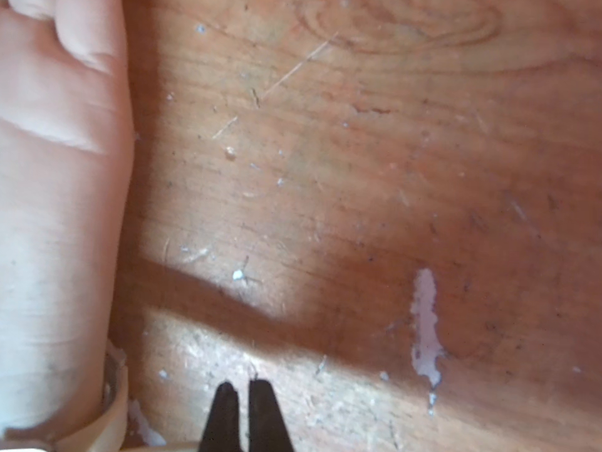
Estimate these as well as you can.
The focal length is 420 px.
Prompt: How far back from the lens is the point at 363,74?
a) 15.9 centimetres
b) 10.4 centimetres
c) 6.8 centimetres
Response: b

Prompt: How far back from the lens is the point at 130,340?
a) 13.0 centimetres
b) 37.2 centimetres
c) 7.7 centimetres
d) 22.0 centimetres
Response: a

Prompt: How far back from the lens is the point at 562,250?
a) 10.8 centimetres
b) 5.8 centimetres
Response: a

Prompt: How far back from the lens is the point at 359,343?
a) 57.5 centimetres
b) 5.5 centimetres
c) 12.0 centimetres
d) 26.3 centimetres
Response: c

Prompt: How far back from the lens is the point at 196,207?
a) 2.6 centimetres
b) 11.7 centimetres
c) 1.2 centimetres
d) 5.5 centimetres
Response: b

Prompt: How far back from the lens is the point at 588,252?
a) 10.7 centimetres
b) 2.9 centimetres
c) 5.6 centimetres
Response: a

